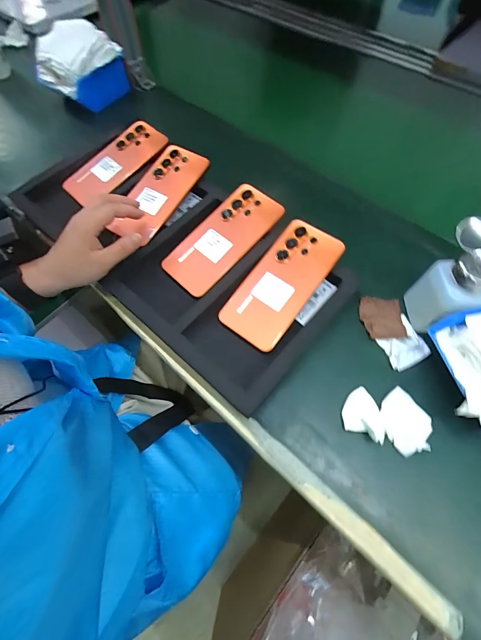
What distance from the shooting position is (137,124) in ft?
1.67

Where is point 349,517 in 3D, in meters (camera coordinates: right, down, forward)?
(0.106, 0.191, 0.297)

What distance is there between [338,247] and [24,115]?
75.2 cm

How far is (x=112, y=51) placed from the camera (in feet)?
1.88

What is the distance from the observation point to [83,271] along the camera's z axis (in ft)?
1.19

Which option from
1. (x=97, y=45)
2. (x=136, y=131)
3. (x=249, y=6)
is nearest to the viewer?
(x=136, y=131)

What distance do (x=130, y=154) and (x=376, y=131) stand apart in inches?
32.95

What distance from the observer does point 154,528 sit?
1.183ft

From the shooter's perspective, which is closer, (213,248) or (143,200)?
(213,248)

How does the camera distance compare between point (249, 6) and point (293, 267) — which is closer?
point (293, 267)

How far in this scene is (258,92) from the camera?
1.02 meters

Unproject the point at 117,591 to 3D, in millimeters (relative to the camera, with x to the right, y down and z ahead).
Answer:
(-106, 235, 265)

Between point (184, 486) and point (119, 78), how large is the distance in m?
0.75

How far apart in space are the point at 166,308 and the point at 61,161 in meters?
0.38

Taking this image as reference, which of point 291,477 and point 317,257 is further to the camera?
point 317,257

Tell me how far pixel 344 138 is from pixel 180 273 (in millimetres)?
954

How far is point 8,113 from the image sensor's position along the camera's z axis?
2.188 ft

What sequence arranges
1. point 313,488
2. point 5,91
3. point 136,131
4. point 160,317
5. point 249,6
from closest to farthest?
point 313,488
point 160,317
point 136,131
point 5,91
point 249,6

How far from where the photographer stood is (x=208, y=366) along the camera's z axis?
33.6 centimetres

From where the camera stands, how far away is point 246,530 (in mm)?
873

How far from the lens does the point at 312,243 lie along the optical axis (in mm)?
387

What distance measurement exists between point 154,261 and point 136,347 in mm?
226

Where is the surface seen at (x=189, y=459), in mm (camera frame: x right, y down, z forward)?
(-75, 206, 450)
